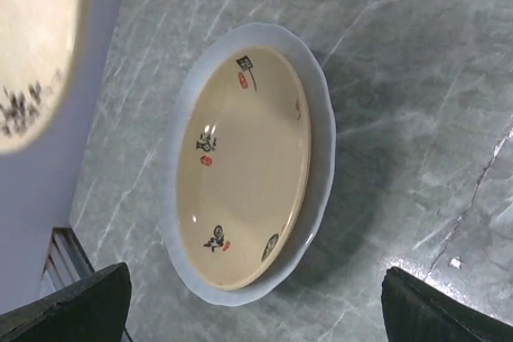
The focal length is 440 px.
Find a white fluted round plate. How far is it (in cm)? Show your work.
Position in the image: (255, 34)
Opposite edges: (247, 25), (247, 303)
Span in the image = 303 - 25 = 278 px
Physical span ≈ 17.5 cm
Distance = focal length * physical span / span in the image = 440 * 17.5 / 278 = 27.7 cm
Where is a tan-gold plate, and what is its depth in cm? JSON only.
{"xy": [243, 167], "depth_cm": 29.7}
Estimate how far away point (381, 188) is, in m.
0.244
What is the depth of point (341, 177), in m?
0.266
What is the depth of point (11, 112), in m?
0.188
